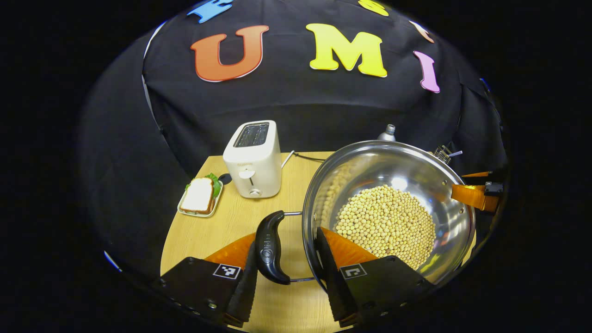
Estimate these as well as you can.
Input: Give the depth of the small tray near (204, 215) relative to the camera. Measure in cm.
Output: Somewhere near 32.2 centimeters.
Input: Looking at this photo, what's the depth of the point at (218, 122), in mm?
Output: Maybe 511 millimeters.
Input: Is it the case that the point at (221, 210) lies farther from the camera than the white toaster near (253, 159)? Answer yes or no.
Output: yes
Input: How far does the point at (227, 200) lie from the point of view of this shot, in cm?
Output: Its depth is about 38.2 centimeters.
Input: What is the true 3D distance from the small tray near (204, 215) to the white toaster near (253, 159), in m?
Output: I get 0.225 meters.
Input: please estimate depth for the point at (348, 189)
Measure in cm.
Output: 19.7 centimeters.
